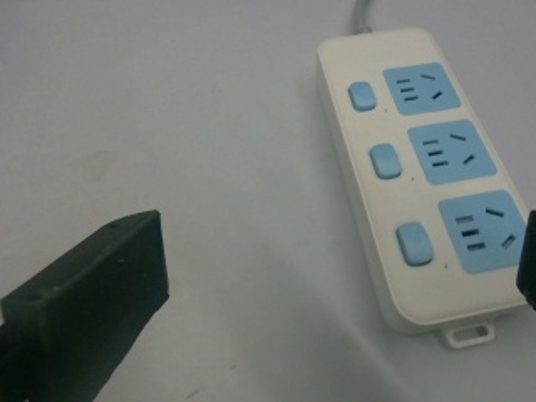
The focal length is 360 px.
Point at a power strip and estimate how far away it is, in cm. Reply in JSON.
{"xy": [439, 208], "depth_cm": 15.9}
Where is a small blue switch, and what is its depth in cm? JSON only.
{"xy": [414, 242], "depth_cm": 15.1}
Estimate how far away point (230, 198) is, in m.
0.196
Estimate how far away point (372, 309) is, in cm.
16.8
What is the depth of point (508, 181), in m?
0.166
